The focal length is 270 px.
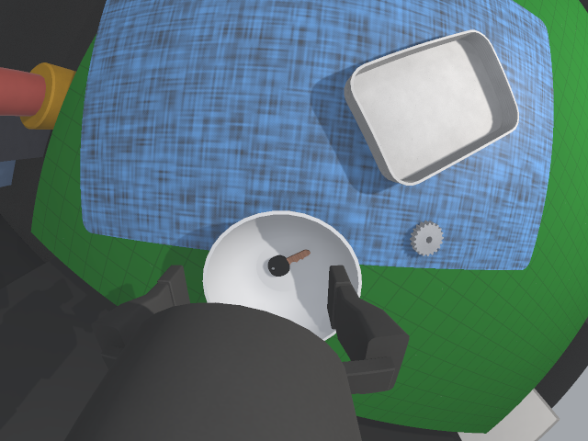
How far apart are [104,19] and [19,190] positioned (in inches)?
64.78

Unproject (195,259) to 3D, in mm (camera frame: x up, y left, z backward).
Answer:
(-42, 107, -275)

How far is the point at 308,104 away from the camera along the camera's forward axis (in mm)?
238

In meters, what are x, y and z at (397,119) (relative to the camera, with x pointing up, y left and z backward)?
(0.099, -0.102, -0.238)

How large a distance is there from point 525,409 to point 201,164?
1.462 m

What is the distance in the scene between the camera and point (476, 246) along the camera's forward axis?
0.276 m

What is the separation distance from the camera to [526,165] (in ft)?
0.823

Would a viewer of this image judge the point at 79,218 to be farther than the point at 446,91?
Yes

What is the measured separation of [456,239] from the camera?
27.3cm

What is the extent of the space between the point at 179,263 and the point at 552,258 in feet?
1.786

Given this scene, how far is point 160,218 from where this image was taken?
0.263 metres

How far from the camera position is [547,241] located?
0.278 m

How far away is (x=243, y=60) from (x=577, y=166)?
51.0 cm

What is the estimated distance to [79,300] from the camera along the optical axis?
0.342 meters

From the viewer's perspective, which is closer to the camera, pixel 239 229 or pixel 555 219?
pixel 239 229

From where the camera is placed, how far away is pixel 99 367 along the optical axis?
273 mm

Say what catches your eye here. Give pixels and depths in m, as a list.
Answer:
- tray (432, 105): 0.234 m
- bowl (291, 291): 0.280 m
- gear (424, 233): 0.259 m
- key (285, 263): 0.267 m

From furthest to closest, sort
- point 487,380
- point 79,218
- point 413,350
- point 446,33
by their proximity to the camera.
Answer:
1. point 487,380
2. point 413,350
3. point 79,218
4. point 446,33
